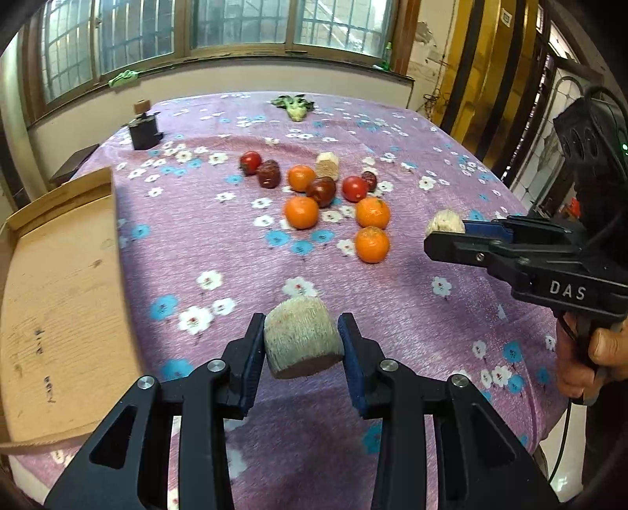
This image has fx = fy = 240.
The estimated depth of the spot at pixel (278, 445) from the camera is 0.108 m.
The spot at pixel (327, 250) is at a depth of 0.214 m.
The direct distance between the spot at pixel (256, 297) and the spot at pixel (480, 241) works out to 0.155 m.
